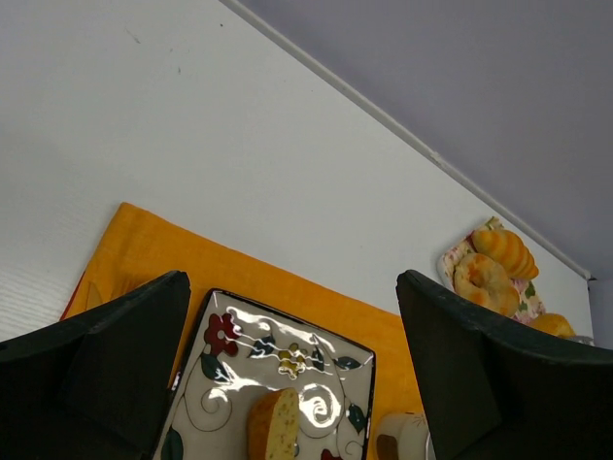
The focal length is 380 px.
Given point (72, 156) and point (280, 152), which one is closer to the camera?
point (72, 156)

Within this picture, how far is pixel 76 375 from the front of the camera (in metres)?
0.077

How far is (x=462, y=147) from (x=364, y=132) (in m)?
0.197

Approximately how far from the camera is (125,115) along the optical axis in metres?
0.376

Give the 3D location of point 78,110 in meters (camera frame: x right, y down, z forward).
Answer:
(-0.212, -0.112, 0.352)

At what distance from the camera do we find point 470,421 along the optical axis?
0.087 meters

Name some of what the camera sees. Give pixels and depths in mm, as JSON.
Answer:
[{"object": "plate", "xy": [315, 346], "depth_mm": 399}]

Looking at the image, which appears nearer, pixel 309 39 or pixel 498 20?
pixel 498 20

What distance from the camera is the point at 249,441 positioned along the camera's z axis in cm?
32.6

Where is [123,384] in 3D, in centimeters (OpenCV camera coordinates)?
(-4.7, 4.0, 9.6)

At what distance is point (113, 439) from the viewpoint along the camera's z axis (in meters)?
0.091

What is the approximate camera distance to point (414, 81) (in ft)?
1.859

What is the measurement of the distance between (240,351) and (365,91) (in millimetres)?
441

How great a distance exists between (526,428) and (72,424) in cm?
8.7

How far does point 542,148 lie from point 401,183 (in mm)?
249

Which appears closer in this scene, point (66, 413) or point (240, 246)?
point (66, 413)

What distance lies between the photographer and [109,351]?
0.293 ft

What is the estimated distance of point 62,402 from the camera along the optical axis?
7.2cm
